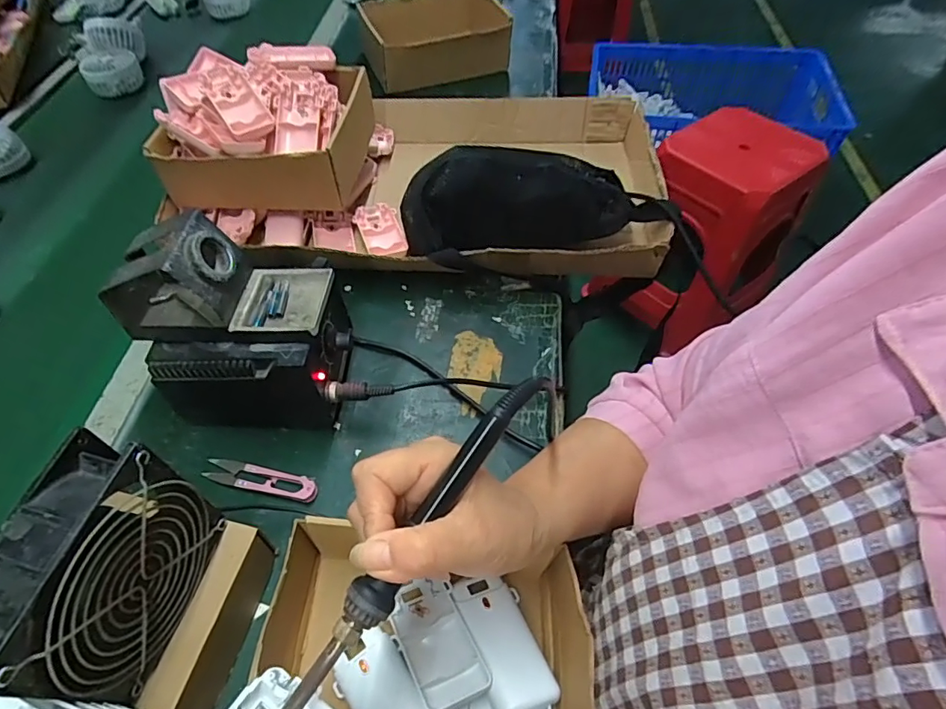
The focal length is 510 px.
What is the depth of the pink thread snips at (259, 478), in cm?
43.1
